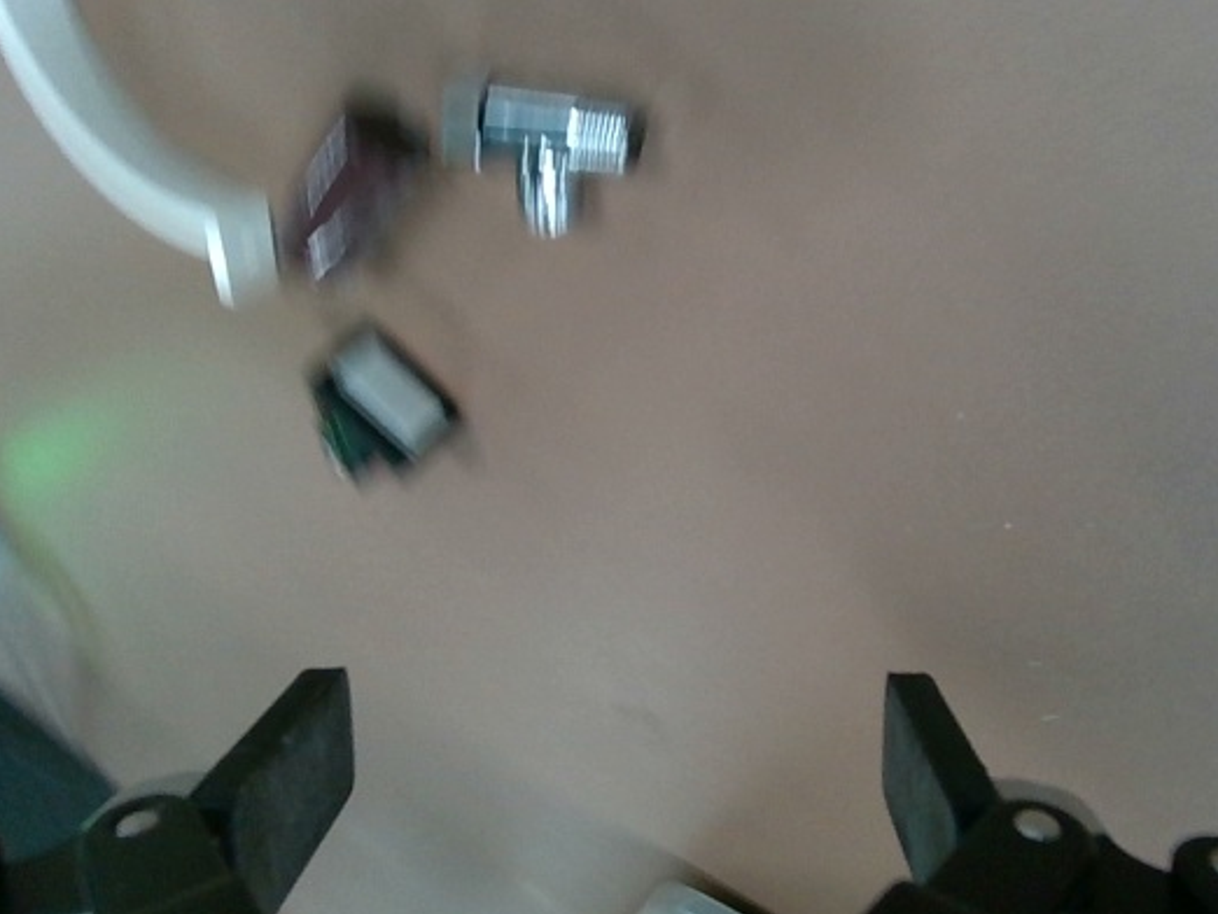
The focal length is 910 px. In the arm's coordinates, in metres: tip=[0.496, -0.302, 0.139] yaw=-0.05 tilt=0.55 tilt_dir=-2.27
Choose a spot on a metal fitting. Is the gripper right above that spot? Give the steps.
Metal fitting: at (540, 138)
Going straight down, the gripper lands at: (800, 362)
Offset right in the image ≈ -0.075 m
Offset up in the image ≈ 0.068 m
Image right, in the arm's axes = (cos(yaw), sin(yaw)) = (cos(-0.05), sin(-0.05)) = (0.999, -0.050)
Image up, in the arm's axes = (-sin(yaw), cos(yaw)) = (0.050, 0.999)
Move = offset right × image right + offset up × image up = -0.075 × (0.999, -0.050) + 0.068 × (0.050, 0.999) = (-0.072, 0.072) m
Goal = tip + move = (0.496, -0.302) + (-0.072, 0.072) = (0.424, -0.230) m
Distance to move = √((-0.072)² + 0.072²) = 0.102 m
Lined up (within 0.02 m)? 0.102 ≥ 0.02, so no
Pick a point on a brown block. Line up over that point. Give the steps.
Brown block: at (346, 187)
Going straight down, the gripper lands at: (800, 362)
Offset right in the image ≈ -0.143 m
Offset up in the image ≈ 0.050 m
Image right, in the arm's axes = (cos(yaw), sin(yaw)) = (cos(-0.05), sin(-0.05)) = (0.999, -0.050)
Image up, in the arm's axes = (-sin(yaw), cos(yaw)) = (0.050, 0.999)
Move = offset right × image right + offset up × image up = -0.143 × (0.999, -0.050) + 0.050 × (0.050, 0.999) = (-0.140, 0.057) m
Goal = tip + move = (0.496, -0.302) + (-0.140, 0.057) = (0.356, -0.245) m
Distance to move = √((-0.140)² + 0.057²) = 0.151 m
Lined up to begin with (within 0.02 m)? 0.151 ≥ 0.02, so no
